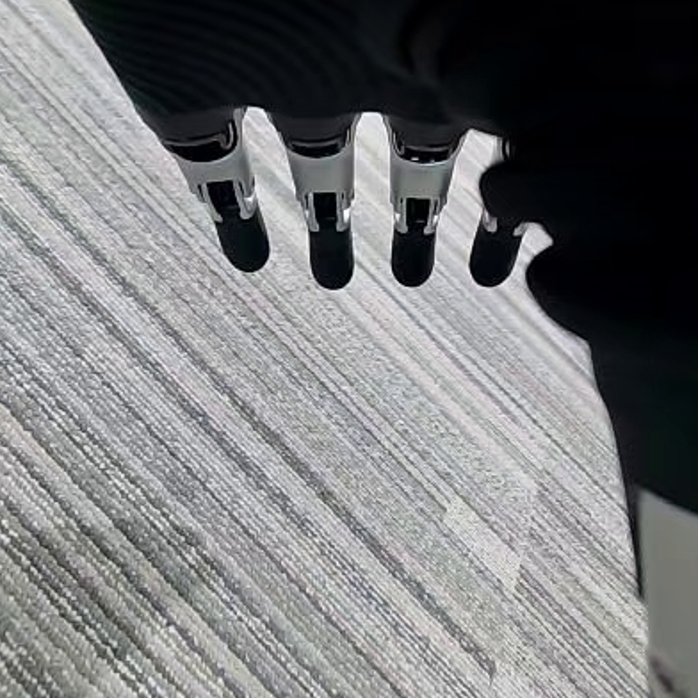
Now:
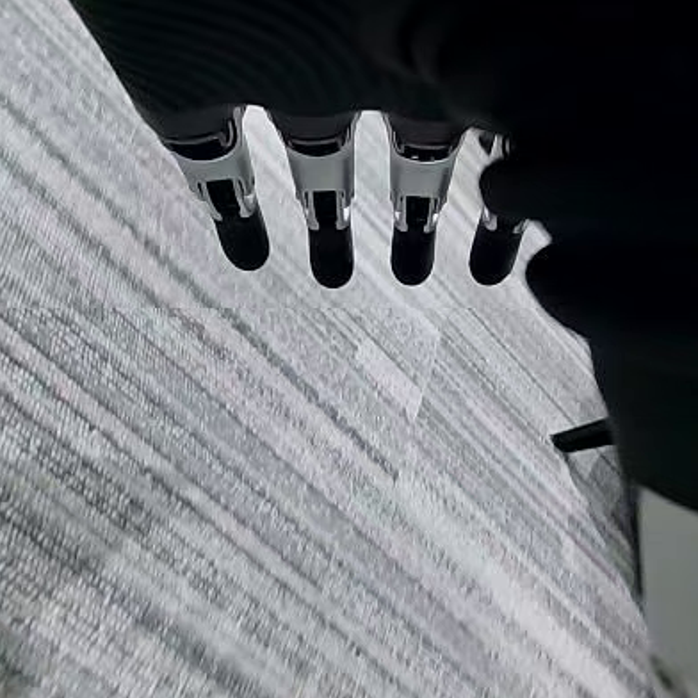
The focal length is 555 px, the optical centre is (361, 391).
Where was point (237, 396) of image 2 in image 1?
[320, 576]
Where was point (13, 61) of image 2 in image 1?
[143, 255]
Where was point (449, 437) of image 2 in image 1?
[553, 615]
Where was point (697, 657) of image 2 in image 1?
on the gripper
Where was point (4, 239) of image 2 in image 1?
[113, 422]
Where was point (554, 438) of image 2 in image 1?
hidden
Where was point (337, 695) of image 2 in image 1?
out of view
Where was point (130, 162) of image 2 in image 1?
[236, 336]
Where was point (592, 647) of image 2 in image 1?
out of view
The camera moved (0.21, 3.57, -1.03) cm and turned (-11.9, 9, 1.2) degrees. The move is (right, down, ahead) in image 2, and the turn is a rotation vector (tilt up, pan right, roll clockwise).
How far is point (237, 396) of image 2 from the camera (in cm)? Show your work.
Same point in image 1: (320, 576)
Lens distortion: small
Corrected for the turn = (320, 576) rotated by (11.9, -9, -1.2) degrees = (237, 459)
Shift in y = 459 − 396 = 63 px
Pixels from centre = 459 − 391 = 68 px
Depth = (focal length × move down − pixels from centre × move ahead) / shift = (555 × 3.57 − 68 × (-1.03)) / 63 = (1981.35 − (-70.04)) / 63 = 2051.39 / 63 = 32.6 cm
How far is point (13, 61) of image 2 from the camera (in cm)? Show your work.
Same point in image 1: (143, 255)
Lens distortion: small
Corrected for the turn = (143, 255) rotated by (11.9, -9, -1.2) degrees = (6, 113)
Shift in y = 113 − 61 = 52 px
Pixels from centre = 113 − 391 = -278 px
Depth = (focal length × move down − pixels from centre × move ahead) / shift = (555 × 3.57 − (-278) × (-1.03)) / 52 = (1981.35 − 286.34) / 52 = 1695.01 / 52 = 32.6 cm
